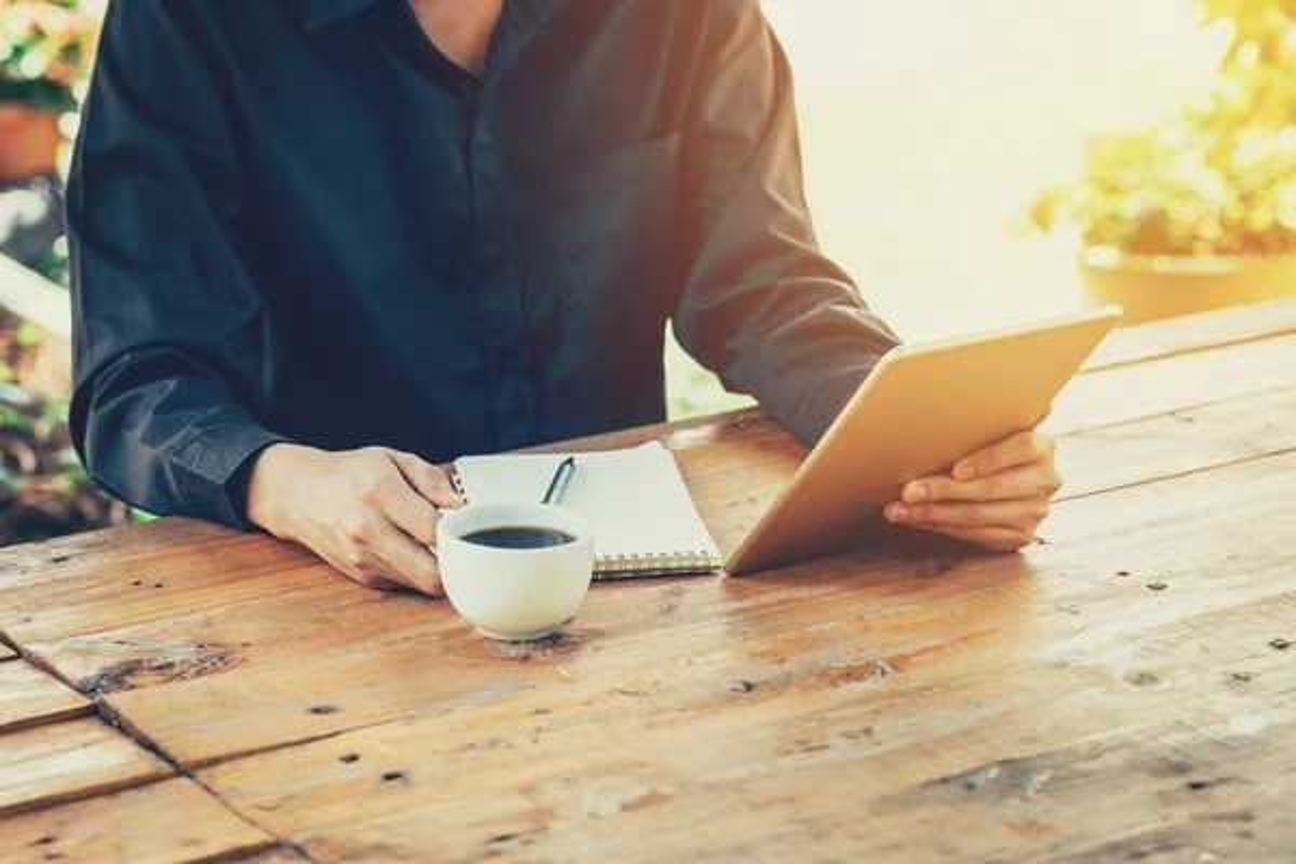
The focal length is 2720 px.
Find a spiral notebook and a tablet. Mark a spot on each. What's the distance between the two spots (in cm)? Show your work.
Spiral notebook: at (610, 504), depth ≈ 165.9 cm
Tablet: at (919, 428), depth ≈ 154.5 cm
Offset across the image ≈ 18.3 cm
Depth offset = 165.9 - 154.5 = 11.4 cm
Total distance = √(offset across the image² + depth offset²) = √(18.3² + 11.4²) = 21.6 cm
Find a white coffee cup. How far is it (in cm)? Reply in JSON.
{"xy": [515, 571], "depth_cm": 144.2}
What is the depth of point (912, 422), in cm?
153.2
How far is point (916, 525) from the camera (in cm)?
162.2
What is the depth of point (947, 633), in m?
1.49
